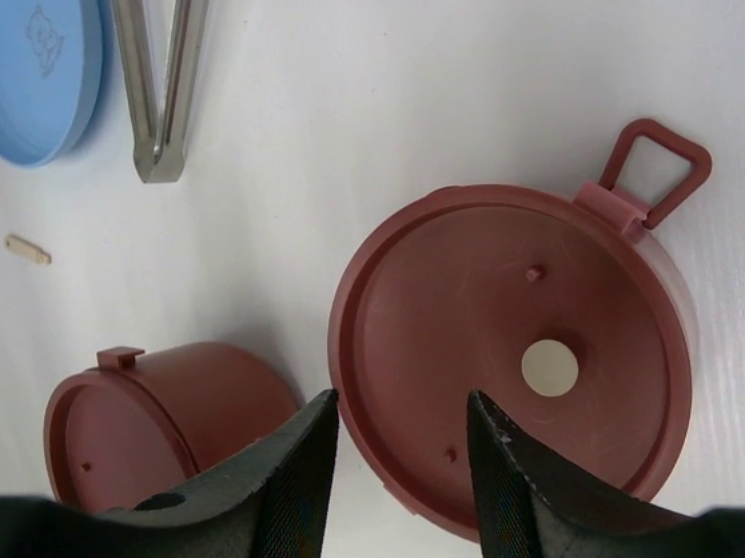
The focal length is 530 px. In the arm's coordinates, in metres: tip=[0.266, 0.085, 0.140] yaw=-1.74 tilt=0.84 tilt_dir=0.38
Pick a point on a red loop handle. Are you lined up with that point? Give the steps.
Red loop handle: at (645, 127)
Spot straight below the gripper: (488, 348)
Offset right in the image ≈ 0.045 m
Offset up in the image ≈ 0.089 m
Image right, in the arm's axes = (cos(yaw), sin(yaw)) = (cos(-1.74), sin(-1.74)) = (-0.168, -0.986)
Image up, in the arm's axes = (-sin(yaw), cos(yaw)) = (0.986, -0.168)
Move = offset right × image right + offset up × image up = 0.045 × (-0.168, -0.986) + 0.089 × (0.986, -0.168) = (0.080, -0.059) m
New position = tip + move = (0.266, 0.085) + (0.080, -0.059) = (0.346, 0.026) m
Distance to move = √(0.080² + (-0.059)²) = 0.099 m
Lined up (within 0.02 m)? 0.099 ≥ 0.02, so no
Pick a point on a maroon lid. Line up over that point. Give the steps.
Maroon lid: at (120, 463)
Spot straight below the gripper: (488, 348)
Offset right in the image ≈ -0.216 m
Offset up in the image ≈ -0.091 m
Image right, in the arm's axes = (cos(yaw), sin(yaw)) = (cos(-1.74), sin(-1.74)) = (-0.168, -0.986)
Image up, in the arm's axes = (-sin(yaw), cos(yaw)) = (0.986, -0.168)
Move = offset right × image right + offset up × image up = -0.216 × (-0.168, -0.986) + (-0.091) × (0.986, -0.168) = (-0.053, 0.228) m
New position = tip + move = (0.266, 0.085) + (-0.053, 0.228) = (0.213, 0.313) m
Distance to move = √((-0.053)² + 0.228²) = 0.234 m
Already lined up (within 0.02 m)? 0.234 ≥ 0.02, so no
